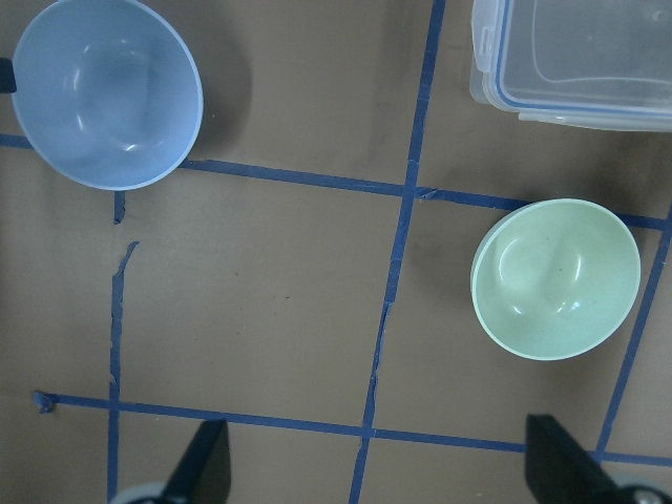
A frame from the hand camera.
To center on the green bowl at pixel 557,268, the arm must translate right.
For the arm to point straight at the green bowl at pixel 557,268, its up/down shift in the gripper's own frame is 1.2 cm up.
